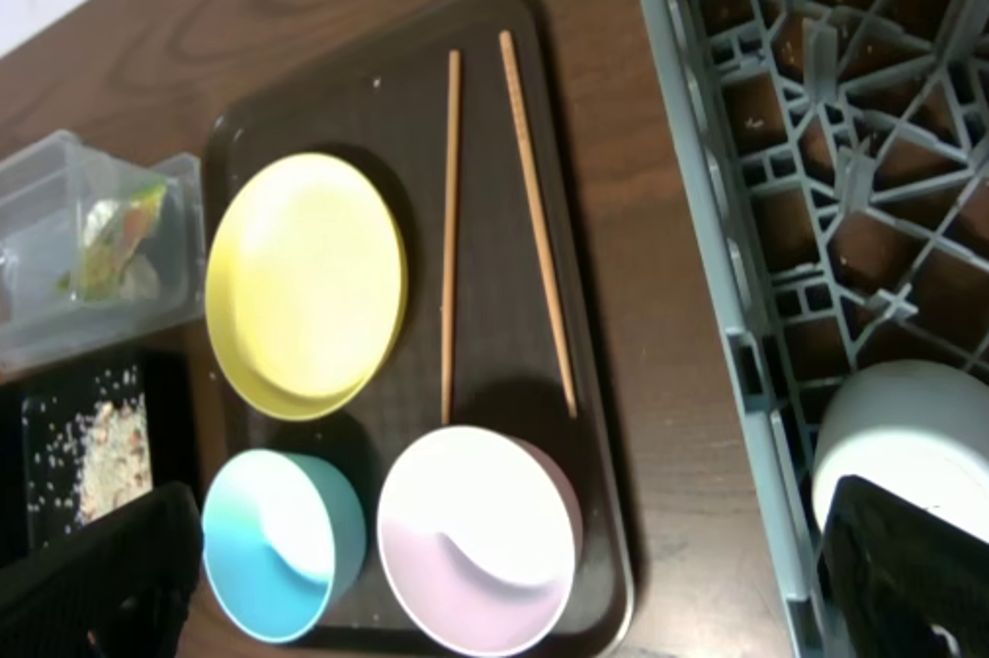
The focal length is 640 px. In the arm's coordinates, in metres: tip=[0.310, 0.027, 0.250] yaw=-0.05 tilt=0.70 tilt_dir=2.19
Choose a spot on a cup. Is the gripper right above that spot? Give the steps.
Cup: pixel (915, 442)
Going straight down, the gripper lands at: (738, 415)
Offset right in the picture ≈ 0.067 m
Offset up in the picture ≈ 0.001 m
Picture right, in the arm's axes = (cos(yaw), sin(yaw)) = (cos(-0.05), sin(-0.05)) = (0.999, -0.050)
Picture up, in the arm's axes = (-sin(yaw), cos(yaw)) = (0.050, 0.999)
Move = offset right × picture right + offset up × picture up = 0.067 × (0.999, -0.050) + 0.001 × (0.050, 0.999) = (0.067, -0.002) m
Goal = tip + move = (0.310, 0.027) + (0.067, -0.002) = (0.377, 0.025) m
Length of the move = √(0.067² + (-0.002)²) = 0.067 m
Lined up (within 0.02 m)? 0.067 ≥ 0.02, so no
